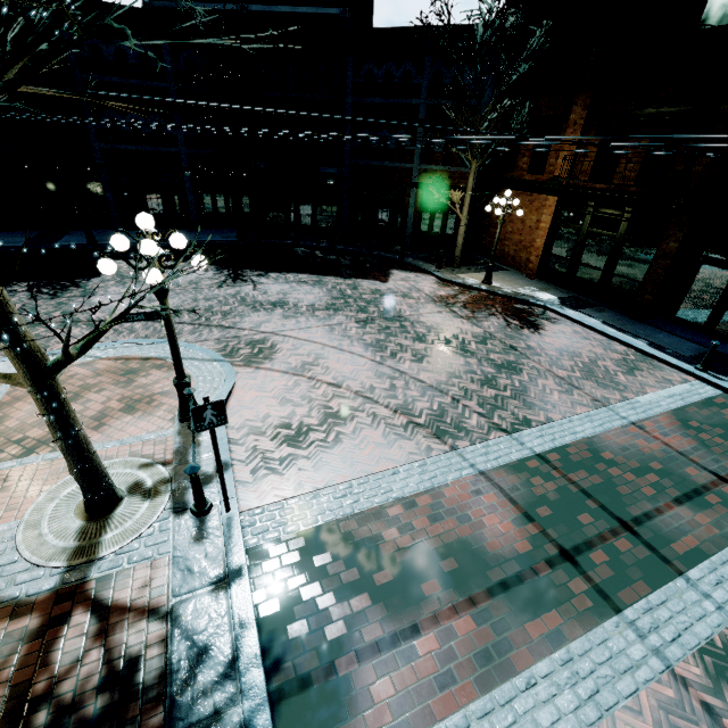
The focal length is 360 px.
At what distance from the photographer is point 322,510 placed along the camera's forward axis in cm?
560

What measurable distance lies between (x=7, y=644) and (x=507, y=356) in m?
10.7

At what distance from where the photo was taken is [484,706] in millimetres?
3695

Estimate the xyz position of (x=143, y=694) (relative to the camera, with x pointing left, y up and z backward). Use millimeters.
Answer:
(2148, -3225, -3553)

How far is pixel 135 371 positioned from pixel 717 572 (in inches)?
442

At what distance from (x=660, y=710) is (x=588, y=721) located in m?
0.82

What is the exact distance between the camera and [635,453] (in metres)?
7.13

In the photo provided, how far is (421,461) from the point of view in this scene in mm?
6613

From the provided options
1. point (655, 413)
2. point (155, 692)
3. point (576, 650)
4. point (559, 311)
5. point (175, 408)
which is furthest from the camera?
point (559, 311)

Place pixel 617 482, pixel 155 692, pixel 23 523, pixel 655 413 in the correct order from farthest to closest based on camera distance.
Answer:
pixel 655 413 > pixel 617 482 > pixel 23 523 > pixel 155 692

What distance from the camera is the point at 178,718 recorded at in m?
3.39

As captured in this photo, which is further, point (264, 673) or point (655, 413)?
point (655, 413)

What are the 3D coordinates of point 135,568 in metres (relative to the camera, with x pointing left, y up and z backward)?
(2.87, -2.57, -4.58)

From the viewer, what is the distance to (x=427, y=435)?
7227mm

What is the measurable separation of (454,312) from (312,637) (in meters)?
11.0

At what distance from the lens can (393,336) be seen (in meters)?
11.1

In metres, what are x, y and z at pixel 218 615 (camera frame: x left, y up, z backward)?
(1.65, -2.87, -4.14)

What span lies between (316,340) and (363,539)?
6379 millimetres

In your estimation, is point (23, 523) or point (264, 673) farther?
point (23, 523)

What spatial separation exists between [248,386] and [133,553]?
4.15m

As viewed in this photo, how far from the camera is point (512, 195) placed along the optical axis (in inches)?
682

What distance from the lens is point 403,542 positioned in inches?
205

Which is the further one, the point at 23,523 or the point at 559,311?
the point at 559,311
